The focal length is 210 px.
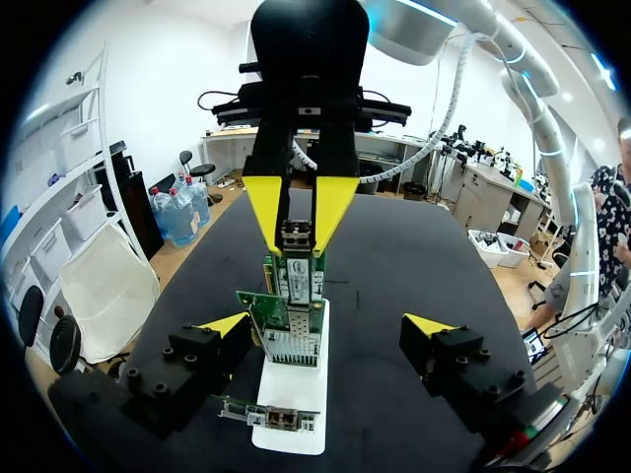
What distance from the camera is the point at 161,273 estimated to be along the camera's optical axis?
1.241 m

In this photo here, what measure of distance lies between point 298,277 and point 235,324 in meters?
0.051

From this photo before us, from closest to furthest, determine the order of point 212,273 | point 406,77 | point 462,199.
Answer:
point 212,273
point 462,199
point 406,77

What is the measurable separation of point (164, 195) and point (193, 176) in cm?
54.9

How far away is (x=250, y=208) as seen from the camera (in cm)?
54.1

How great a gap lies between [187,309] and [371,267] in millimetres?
336

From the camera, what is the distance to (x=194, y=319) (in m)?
0.260

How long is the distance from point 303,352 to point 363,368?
9.9cm

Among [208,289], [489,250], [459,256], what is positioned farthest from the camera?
[489,250]

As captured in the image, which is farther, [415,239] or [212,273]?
[415,239]

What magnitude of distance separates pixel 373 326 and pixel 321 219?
225mm

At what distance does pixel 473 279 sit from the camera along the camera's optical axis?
0.362 m

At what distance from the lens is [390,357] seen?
0.791 feet

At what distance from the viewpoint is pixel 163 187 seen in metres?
1.686

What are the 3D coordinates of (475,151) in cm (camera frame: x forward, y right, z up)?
(149.0, 147.1, 87.8)

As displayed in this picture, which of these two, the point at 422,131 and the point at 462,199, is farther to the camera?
the point at 422,131

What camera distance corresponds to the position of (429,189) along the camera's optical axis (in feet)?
7.960

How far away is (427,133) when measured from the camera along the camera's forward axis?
2.349 meters

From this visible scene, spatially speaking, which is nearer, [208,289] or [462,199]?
[208,289]

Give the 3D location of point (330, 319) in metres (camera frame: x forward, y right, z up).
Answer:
(0.290, 0.009, -0.116)

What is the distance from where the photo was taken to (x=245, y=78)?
2.196 meters

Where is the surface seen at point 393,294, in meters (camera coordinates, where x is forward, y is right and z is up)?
(0.334, 0.118, -0.091)

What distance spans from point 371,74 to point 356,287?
2.870 m
